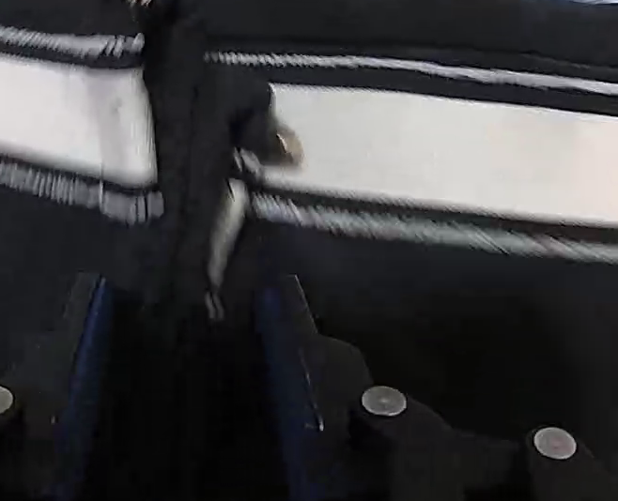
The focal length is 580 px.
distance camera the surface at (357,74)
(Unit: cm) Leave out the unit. 14.3
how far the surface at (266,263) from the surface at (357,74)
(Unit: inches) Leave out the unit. 2.1
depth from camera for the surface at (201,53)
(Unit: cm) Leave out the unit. 14.7
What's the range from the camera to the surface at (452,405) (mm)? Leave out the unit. 127
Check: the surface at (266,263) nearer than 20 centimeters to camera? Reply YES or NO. YES
